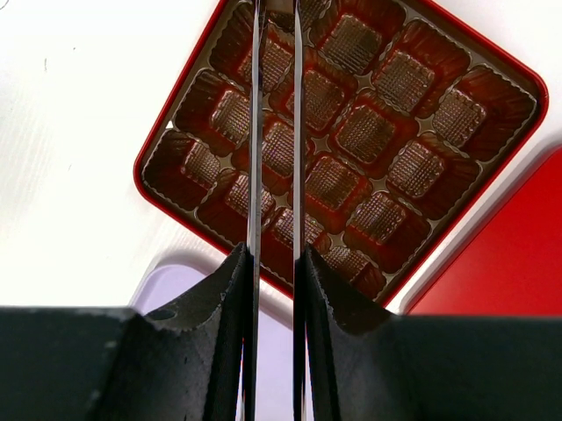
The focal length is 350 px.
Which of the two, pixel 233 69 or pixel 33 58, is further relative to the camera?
pixel 33 58

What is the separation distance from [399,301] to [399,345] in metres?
0.252

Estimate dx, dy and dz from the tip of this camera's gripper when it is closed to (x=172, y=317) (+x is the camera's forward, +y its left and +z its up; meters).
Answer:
(-0.076, 0.021, -0.005)

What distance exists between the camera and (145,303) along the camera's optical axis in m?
0.300

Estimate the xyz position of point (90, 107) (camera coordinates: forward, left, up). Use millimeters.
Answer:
(272, 153, 82)

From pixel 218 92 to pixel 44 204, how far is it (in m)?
0.189

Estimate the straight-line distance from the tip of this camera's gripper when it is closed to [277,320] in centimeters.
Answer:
15.6

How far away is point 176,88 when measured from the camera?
20.5cm

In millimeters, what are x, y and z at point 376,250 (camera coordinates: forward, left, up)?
(253, -69, -30)

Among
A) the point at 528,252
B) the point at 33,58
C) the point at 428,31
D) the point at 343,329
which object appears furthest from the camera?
the point at 33,58

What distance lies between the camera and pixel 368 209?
25.4cm

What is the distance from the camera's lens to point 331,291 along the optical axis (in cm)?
9.4

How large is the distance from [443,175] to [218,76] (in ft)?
0.542

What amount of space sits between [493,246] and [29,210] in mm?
381

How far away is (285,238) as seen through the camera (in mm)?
260

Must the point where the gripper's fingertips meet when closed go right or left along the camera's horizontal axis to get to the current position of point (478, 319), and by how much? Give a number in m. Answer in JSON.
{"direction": "right", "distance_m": 0.022}

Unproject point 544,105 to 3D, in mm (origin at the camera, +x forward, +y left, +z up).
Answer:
(178, -137, 55)

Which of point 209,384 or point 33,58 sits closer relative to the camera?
point 209,384

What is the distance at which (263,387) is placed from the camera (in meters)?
0.302

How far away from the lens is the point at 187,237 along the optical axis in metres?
0.284

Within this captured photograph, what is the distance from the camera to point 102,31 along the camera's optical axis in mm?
257

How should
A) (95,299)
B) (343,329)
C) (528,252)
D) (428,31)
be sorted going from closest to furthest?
(343,329), (428,31), (528,252), (95,299)

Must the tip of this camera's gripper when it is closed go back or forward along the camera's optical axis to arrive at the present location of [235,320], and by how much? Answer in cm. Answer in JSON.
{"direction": "back", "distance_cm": 5.3}

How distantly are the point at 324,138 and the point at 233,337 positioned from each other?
18.1cm

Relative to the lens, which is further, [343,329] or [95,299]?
[95,299]

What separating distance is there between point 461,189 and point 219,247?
152 millimetres

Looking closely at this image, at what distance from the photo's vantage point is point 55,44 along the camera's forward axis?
0.265 metres
